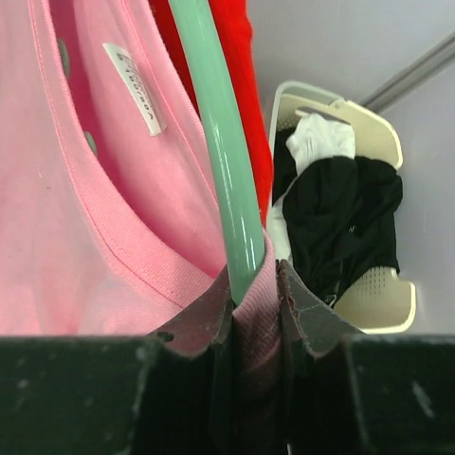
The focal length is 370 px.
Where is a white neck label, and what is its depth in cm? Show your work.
Location: (118, 54)
Endpoints: (113, 44), (160, 132)
Size in pixels = sqrt((160 - 113)**2 + (132 - 44)**2) = 100 px
Physical size ~ 4.0 cm
Distance from the camera = focal length * physical size / size in pixels = 370 * 4.0 / 100 = 14.8 cm
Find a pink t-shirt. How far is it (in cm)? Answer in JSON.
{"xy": [92, 232], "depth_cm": 15.2}
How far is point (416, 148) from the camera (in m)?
0.639
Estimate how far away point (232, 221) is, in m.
0.096
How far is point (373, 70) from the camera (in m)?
0.659
